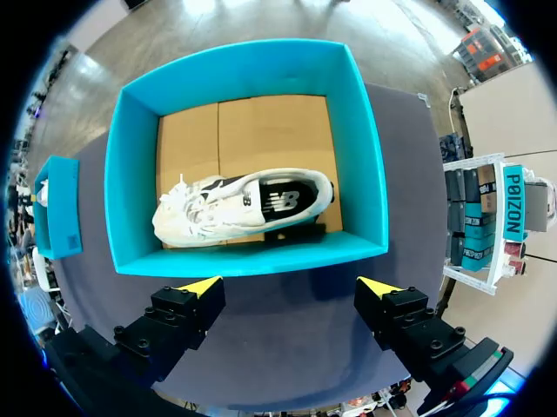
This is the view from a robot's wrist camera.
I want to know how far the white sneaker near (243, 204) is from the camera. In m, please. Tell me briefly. The white sneaker near (243, 204) has a depth from the camera of 0.208 metres.
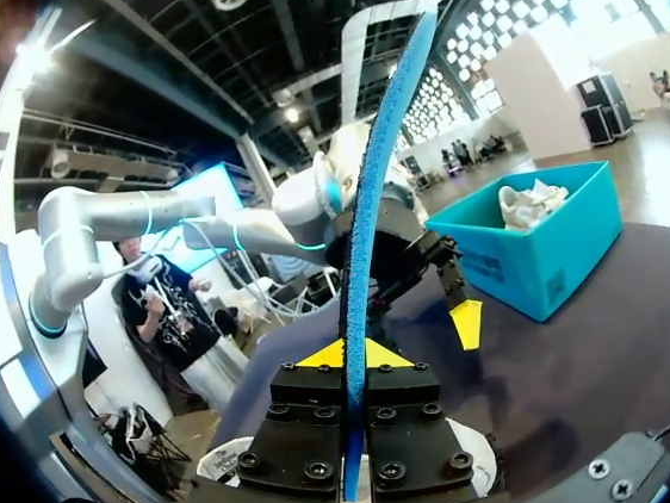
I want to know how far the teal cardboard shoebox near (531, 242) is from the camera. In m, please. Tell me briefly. The teal cardboard shoebox near (531, 242) has a depth from the camera of 0.231 metres.
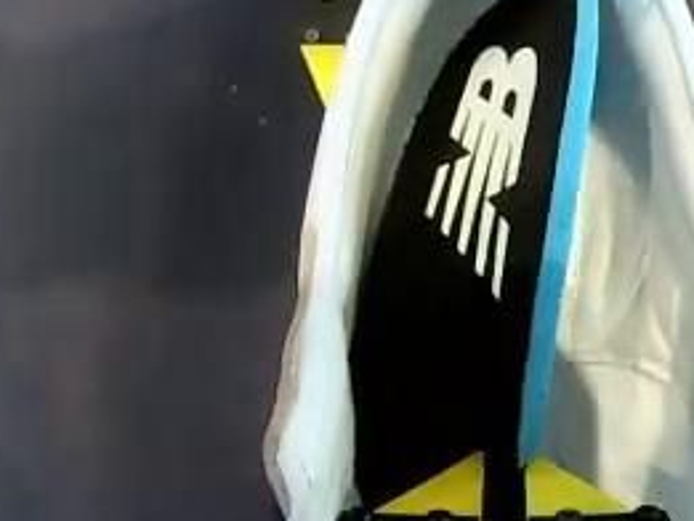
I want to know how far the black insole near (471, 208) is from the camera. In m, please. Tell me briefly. The black insole near (471, 208) has a depth from the camera of 0.105 metres.
